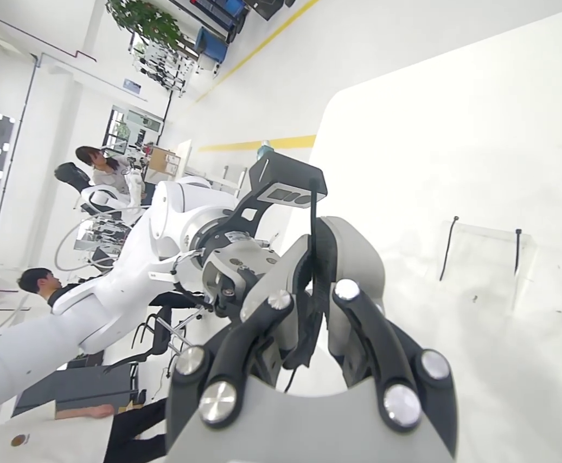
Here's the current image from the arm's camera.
- Which has the larger depth value, the point at (95, 106) or the point at (464, 338)?
- The point at (95, 106) is more distant.
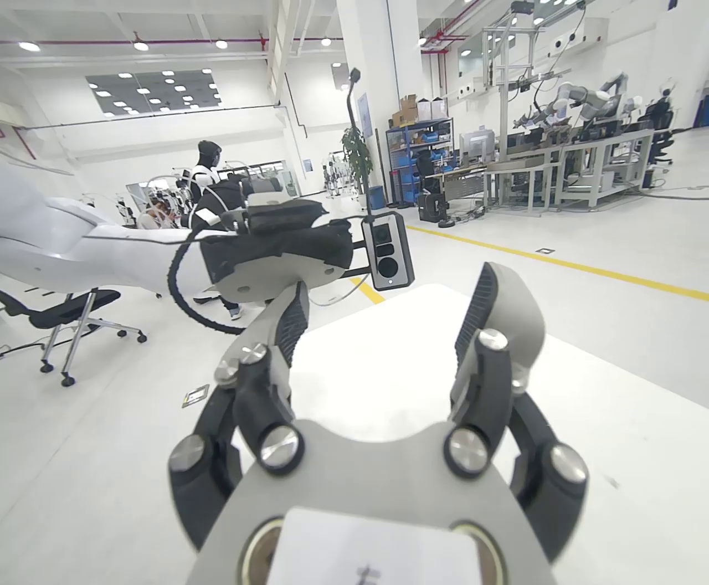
- Which has the larger depth value, the point at (438, 110) or the point at (532, 191)?
- The point at (438, 110) is more distant.
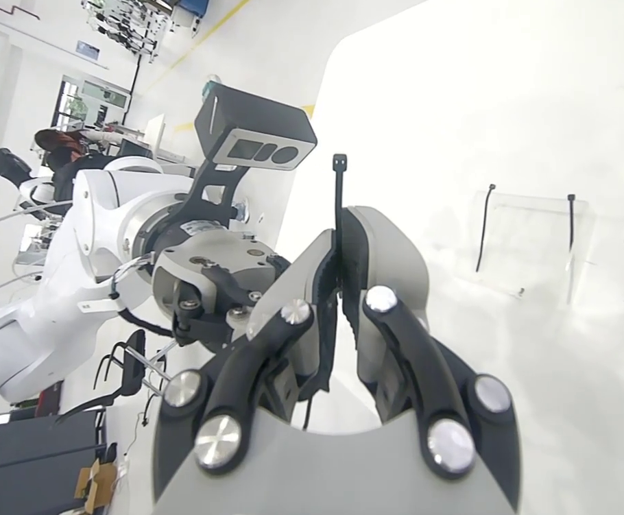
- Which has the larger depth value, the point at (99, 17) or the point at (460, 14)?
- The point at (99, 17) is more distant.
